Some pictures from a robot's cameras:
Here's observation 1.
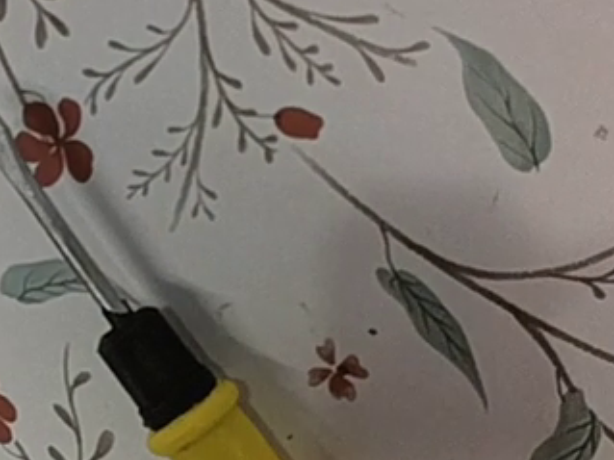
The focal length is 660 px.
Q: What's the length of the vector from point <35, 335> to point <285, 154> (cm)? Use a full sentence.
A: Point <35, 335> and point <285, 154> are 6.4 centimetres apart.
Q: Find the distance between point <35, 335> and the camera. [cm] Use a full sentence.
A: The camera is separated from point <35, 335> by 12.7 centimetres.
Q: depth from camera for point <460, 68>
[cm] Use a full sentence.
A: The camera sees point <460, 68> at a depth of 10.7 centimetres.
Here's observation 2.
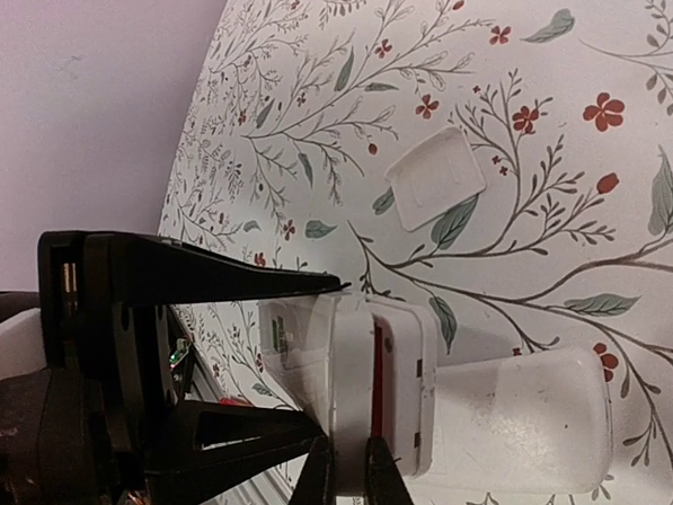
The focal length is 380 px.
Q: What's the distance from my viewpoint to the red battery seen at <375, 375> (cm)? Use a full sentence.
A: In camera coordinates, the red battery seen at <375, 375> has a depth of 9.7 centimetres.
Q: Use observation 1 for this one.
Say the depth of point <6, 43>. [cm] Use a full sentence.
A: Point <6, 43> is at a depth of 11.9 centimetres.
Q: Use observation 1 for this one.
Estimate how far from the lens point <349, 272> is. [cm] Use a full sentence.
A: From where the picture was taken, point <349, 272> is about 11.5 centimetres away.
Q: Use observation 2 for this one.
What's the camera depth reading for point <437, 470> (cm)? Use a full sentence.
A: Point <437, 470> appears at a camera distance of 13.9 centimetres.
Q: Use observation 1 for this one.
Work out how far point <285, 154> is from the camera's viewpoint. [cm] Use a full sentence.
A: The camera's distance to point <285, 154> comes out to 11.4 centimetres.
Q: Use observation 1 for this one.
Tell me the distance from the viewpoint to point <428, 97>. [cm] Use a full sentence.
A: The distance between the lens and point <428, 97> is 10.8 centimetres.
